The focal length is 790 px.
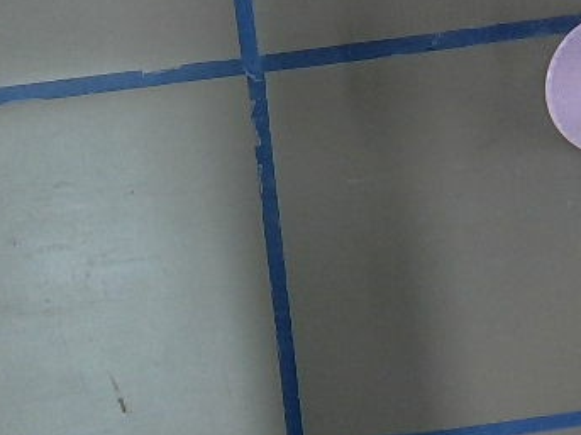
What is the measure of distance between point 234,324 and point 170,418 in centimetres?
7.3

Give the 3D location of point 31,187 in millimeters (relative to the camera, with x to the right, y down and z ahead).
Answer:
(-152, -18, 454)

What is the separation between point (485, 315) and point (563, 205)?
8.1cm

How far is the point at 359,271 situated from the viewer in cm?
48.7

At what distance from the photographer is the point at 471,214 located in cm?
48.6

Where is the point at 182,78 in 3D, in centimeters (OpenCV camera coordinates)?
(-6.2, -8.0, 44.9)

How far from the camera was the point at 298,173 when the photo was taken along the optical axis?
0.47 metres

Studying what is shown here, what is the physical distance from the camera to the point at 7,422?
0.49 metres

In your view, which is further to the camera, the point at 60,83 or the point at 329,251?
the point at 329,251

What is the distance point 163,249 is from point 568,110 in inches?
9.49

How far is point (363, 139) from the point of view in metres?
0.47

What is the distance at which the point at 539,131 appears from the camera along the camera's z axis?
47.7 cm

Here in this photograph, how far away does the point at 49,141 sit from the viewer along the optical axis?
449 millimetres

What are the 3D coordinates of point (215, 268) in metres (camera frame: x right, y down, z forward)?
(-0.045, 0.030, 0.477)

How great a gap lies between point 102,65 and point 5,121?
6.5 centimetres

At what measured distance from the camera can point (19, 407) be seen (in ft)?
1.59

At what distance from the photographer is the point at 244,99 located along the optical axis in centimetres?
45.5

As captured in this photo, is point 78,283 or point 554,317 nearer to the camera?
point 78,283

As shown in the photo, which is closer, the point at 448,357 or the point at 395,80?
the point at 395,80

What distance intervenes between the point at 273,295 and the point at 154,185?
98 millimetres

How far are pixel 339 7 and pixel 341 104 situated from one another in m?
0.06
